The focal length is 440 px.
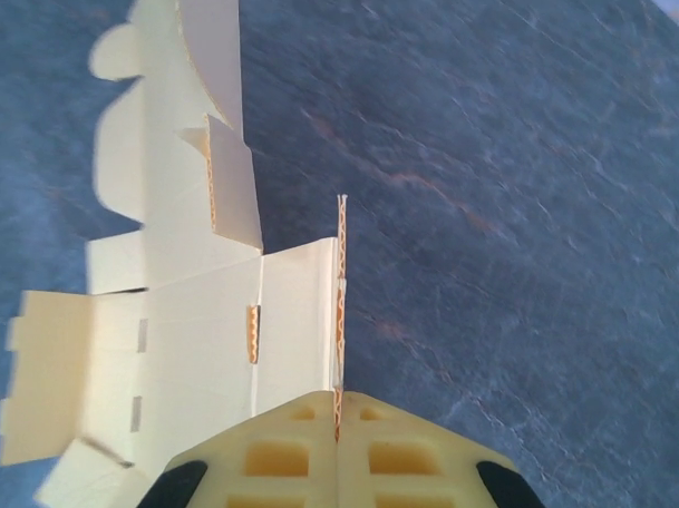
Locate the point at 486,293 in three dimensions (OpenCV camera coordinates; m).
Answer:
(0.098, 0.026, 0.290)

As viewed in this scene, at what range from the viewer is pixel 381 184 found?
32.1cm

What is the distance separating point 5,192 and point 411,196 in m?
0.309

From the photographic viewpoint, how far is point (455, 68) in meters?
0.355

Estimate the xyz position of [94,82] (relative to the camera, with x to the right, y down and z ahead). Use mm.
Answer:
(-207, -145, 364)

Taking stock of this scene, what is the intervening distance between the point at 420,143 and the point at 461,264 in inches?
3.94

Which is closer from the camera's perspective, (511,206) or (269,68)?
(511,206)

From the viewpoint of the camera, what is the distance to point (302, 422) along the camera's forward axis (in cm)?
7.7

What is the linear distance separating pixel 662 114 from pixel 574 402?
23.6 centimetres

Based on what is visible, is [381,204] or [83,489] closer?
[83,489]

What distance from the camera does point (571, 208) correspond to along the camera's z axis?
0.309 metres

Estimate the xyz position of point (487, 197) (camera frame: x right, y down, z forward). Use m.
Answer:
(0.107, -0.041, 0.314)

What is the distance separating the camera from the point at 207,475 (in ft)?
0.201

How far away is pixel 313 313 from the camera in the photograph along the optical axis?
124 millimetres

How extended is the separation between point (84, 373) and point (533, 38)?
422 mm

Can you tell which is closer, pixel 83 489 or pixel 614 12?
pixel 83 489

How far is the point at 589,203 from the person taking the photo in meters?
0.310

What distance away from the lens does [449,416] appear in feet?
0.870

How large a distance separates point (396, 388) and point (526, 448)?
8.3 centimetres

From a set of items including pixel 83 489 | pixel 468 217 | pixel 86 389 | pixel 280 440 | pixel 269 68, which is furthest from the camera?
pixel 269 68

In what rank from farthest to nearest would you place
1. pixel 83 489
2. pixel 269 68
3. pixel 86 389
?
pixel 269 68 → pixel 86 389 → pixel 83 489

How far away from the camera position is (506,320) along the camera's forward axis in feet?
0.930

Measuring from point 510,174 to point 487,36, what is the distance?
0.440ft
